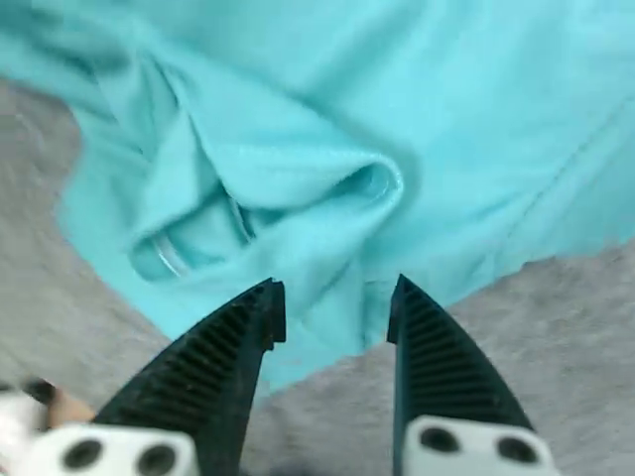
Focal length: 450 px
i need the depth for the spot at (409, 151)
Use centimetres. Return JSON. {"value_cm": 14.8}
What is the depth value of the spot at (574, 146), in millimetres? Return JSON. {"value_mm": 148}
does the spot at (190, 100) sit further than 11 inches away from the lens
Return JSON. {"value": false}
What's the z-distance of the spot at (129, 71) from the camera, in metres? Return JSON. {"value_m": 0.142}
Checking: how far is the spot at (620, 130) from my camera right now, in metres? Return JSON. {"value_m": 0.145}
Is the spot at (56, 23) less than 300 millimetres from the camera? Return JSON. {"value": true}
